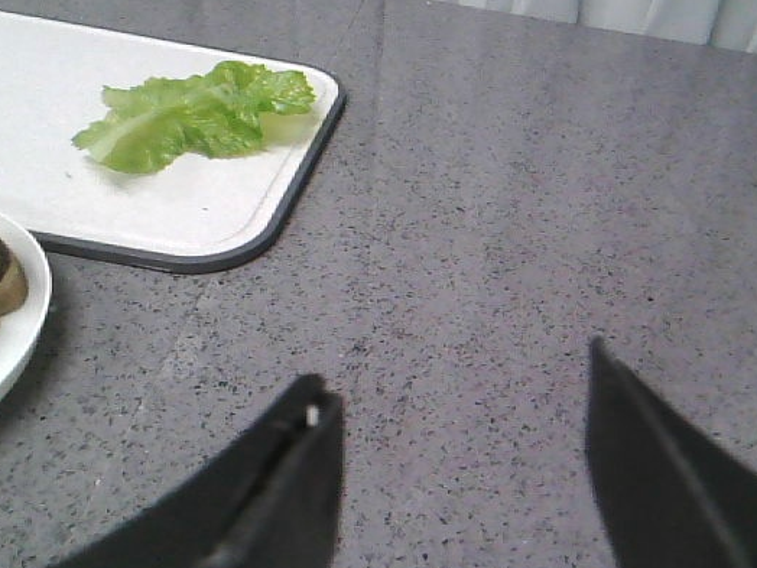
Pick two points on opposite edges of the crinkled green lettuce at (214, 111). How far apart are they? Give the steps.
Physical size ≈ 14.6 cm
Edges: (72, 140), (313, 92)
Size in the image = sqrt((313 - 72)^2 + (140 - 92)^2) = 246 px
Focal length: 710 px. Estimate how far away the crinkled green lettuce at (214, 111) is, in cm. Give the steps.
Depth = focal length * physical size / size in the image = 710 * 14.6 / 246 = 42.1 cm
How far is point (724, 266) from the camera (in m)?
0.432
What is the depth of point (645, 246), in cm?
43.7
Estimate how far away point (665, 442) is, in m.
0.086
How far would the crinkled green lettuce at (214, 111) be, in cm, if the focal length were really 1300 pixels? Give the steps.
Depth = focal length * physical size / size in the image = 1300 * 14.6 / 246 = 77.2 cm
